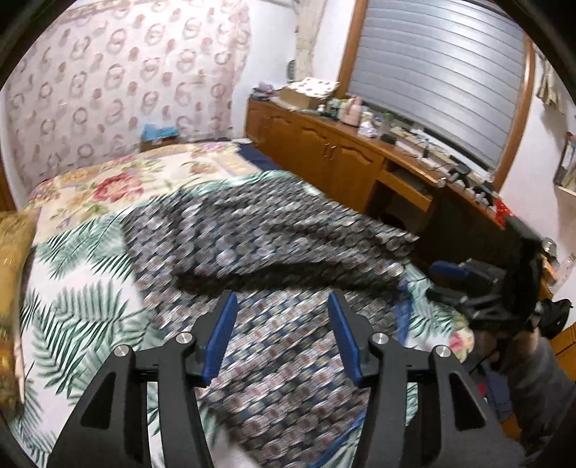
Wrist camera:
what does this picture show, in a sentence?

it shows a bedroom where grippers are held over a dark patterned piece of clothing laid out on a bed.

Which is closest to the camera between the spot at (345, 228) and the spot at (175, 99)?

For the spot at (345, 228) versus the spot at (175, 99), closer to the camera is the spot at (345, 228).

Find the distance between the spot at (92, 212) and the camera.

The estimated depth of the spot at (92, 212) from the camera is 23.5 in.

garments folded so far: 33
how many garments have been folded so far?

33 garments

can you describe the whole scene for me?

a dark patterned garment is spread out on a bed with a leafy green and white sheet, and black gripper fingers with blue inner pads reach in from the bottom. another black gripper, with someone's arm near it, comes in from the right. behind the bed there's a wooden cabinet with lots of small items on top, a window with closed blinds and a patterned curtain.

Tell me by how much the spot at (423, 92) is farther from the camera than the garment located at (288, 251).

The distance from the camera to the spot at (423, 92) exceeds that to the garment located at (288, 251) by 30.4 in.

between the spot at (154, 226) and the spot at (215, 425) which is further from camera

Of the spot at (154, 226) and the spot at (215, 425), the more distant from the viewpoint is the spot at (154, 226).

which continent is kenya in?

kenya is in africa.

